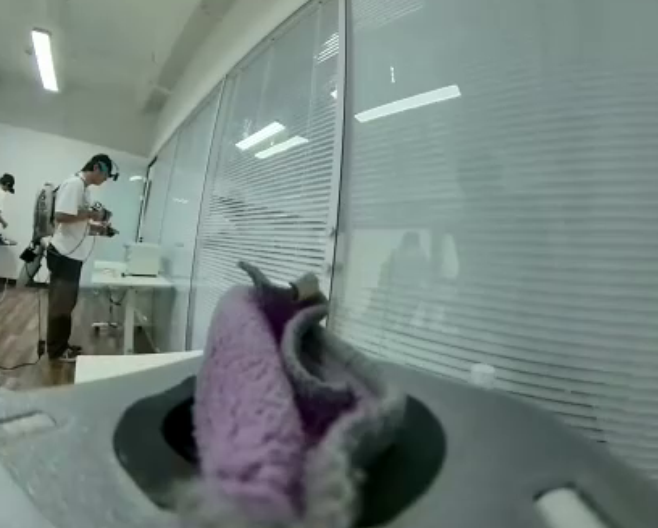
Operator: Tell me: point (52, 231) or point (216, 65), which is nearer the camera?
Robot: Point (52, 231).
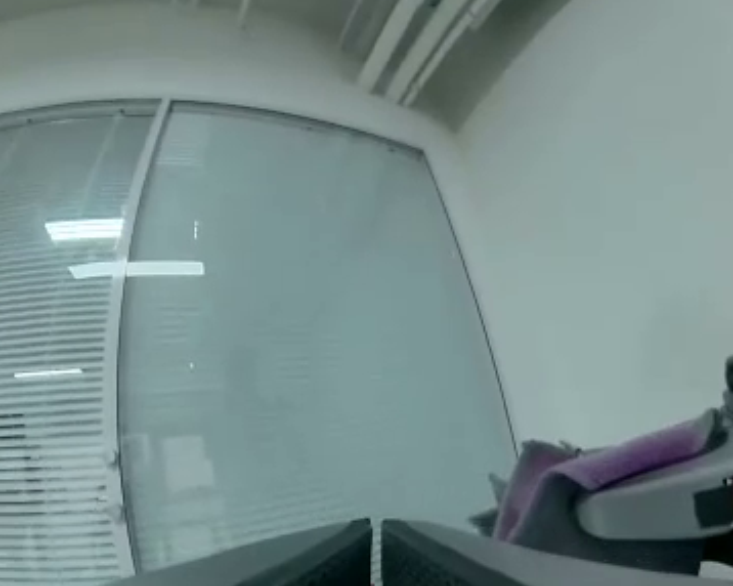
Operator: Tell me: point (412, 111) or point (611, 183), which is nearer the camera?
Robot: Point (611, 183).
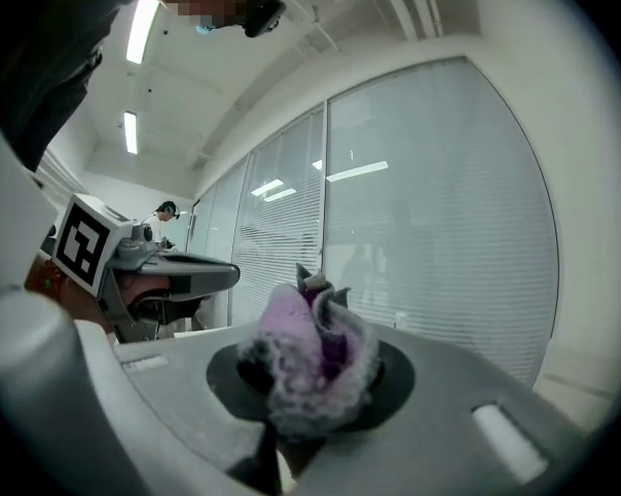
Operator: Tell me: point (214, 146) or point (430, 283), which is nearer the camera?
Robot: Point (430, 283).
